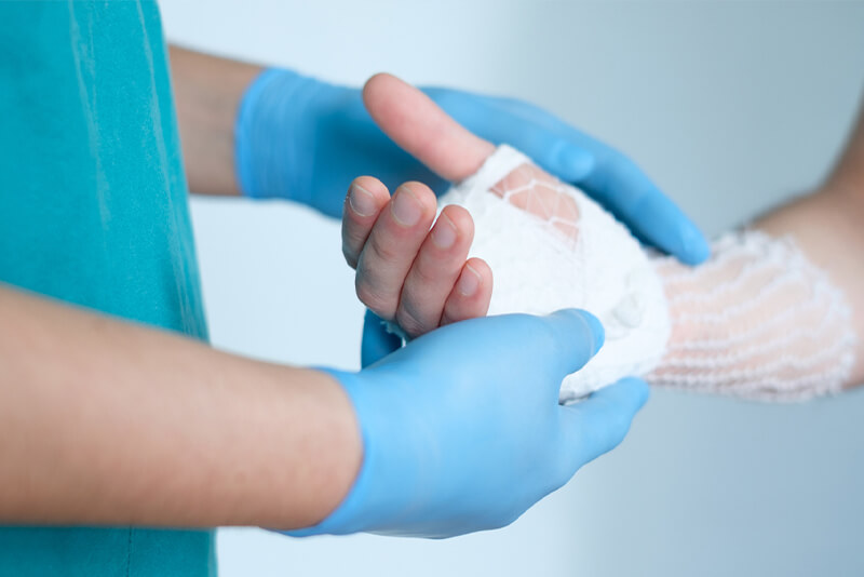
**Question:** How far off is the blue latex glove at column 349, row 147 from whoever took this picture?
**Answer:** 52.5 cm

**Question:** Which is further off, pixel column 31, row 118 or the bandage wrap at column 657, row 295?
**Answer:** the bandage wrap at column 657, row 295

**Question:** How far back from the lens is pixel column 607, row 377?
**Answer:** 45.3 cm

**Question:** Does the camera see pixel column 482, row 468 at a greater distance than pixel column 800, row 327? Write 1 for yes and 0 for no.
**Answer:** 0

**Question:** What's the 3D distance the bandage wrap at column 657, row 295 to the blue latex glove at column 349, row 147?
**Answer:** 14.3 cm

